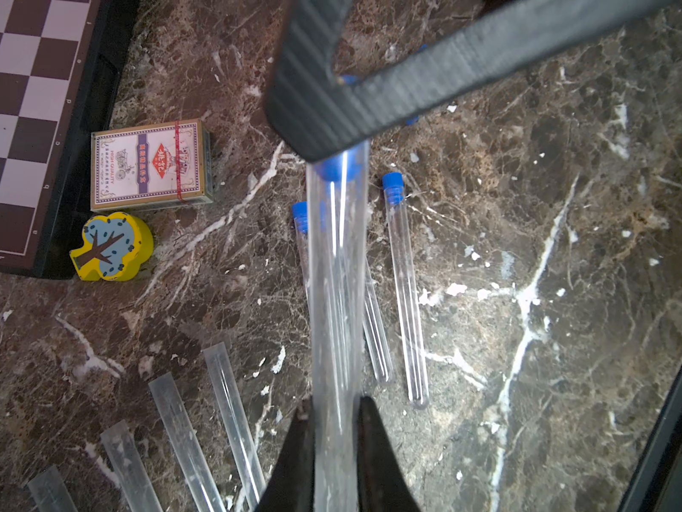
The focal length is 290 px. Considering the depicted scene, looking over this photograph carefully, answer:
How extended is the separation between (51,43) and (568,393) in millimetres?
465

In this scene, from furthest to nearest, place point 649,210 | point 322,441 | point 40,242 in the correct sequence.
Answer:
point 649,210, point 40,242, point 322,441

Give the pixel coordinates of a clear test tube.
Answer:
(335, 289)

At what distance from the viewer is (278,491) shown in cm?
6.2

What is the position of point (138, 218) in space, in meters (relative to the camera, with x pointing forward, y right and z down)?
(0.222, -0.162, -0.028)

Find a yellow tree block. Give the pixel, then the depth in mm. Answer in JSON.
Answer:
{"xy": [111, 246], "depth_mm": 211}

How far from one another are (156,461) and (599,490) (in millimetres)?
314

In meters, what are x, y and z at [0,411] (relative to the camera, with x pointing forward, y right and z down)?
(0.212, -0.261, 0.111)

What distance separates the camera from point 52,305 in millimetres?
221

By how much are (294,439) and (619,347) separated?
26.0cm

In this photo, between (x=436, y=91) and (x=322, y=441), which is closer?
(x=436, y=91)

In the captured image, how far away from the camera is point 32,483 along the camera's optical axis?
20.6 centimetres

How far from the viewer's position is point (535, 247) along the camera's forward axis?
0.744 feet

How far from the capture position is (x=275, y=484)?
0.06 metres

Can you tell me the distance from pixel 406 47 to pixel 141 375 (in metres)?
0.33

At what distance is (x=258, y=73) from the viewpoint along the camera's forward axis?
0.794 ft

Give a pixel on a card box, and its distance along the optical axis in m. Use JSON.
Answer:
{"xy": [148, 164], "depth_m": 0.214}

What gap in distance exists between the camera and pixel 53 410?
212 mm

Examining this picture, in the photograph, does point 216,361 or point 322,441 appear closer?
point 322,441

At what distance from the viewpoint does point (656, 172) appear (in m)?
0.23
